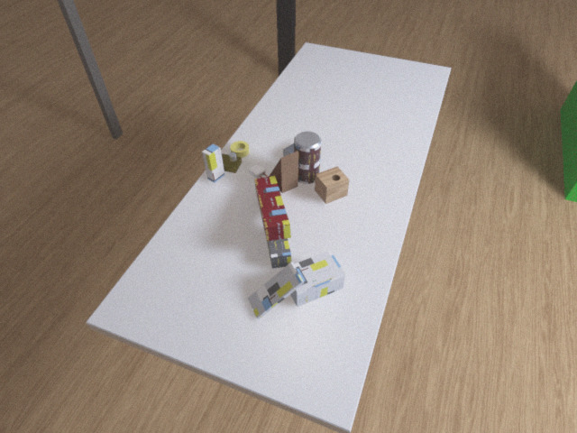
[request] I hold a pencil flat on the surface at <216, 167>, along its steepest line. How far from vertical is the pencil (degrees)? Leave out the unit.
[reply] 0
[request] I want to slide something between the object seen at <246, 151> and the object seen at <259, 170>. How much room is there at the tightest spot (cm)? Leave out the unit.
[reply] 5.7
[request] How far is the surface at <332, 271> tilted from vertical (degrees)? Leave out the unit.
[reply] 89
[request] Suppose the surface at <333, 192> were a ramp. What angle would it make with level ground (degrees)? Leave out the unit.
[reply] 90
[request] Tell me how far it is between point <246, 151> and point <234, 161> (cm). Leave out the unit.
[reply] 5.4
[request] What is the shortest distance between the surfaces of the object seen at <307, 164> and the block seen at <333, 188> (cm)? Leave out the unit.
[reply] 2.1
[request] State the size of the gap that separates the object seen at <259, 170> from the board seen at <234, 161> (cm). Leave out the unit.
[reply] 3.3
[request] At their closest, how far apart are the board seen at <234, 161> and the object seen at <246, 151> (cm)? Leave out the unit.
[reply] 1.4
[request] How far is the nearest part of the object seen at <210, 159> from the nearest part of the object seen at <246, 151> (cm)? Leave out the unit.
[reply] 6.9
